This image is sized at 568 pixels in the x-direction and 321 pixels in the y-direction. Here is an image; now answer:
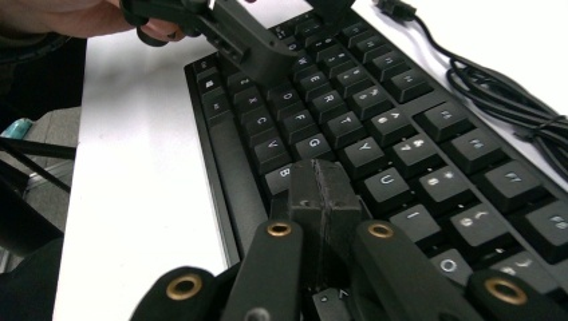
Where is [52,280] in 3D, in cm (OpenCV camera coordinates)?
(-16.3, 8.5, 20.4)

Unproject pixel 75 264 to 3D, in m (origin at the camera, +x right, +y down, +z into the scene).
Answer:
(-0.110, 0.055, 0.153)

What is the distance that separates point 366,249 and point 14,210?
438 millimetres

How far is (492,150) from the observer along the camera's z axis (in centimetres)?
11.6

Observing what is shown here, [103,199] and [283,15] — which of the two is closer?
[103,199]

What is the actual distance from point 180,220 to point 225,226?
3.7cm

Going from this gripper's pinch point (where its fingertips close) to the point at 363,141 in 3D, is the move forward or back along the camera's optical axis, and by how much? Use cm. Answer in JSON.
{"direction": "forward", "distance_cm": 2.2}

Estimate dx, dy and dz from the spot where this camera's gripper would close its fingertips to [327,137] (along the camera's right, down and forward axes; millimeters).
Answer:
(13, -18, 36)

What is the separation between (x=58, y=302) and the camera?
143mm

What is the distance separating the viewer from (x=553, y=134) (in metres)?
0.127

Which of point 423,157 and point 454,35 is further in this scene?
point 454,35

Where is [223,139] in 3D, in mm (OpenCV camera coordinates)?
(-33, -11, 160)

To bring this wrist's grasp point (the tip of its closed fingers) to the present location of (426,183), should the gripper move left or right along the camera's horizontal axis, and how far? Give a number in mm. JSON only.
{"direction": "right", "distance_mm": 48}

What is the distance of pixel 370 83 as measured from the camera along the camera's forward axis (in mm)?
159

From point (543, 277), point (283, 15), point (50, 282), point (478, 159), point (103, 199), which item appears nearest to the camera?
point (543, 277)

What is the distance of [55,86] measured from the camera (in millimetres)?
1041

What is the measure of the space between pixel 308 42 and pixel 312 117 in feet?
0.206

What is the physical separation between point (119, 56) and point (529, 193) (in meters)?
0.315

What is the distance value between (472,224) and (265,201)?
8.2 centimetres

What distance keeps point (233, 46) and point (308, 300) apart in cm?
10.5

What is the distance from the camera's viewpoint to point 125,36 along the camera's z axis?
293mm

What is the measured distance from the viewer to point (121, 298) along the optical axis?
0.447 feet

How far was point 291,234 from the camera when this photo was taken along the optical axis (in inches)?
2.67

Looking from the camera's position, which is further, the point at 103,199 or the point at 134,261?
the point at 103,199

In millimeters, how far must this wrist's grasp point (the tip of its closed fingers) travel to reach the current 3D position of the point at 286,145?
43

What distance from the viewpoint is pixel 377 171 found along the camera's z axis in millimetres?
128

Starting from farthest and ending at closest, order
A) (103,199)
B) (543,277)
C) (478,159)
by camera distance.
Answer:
(103,199), (478,159), (543,277)
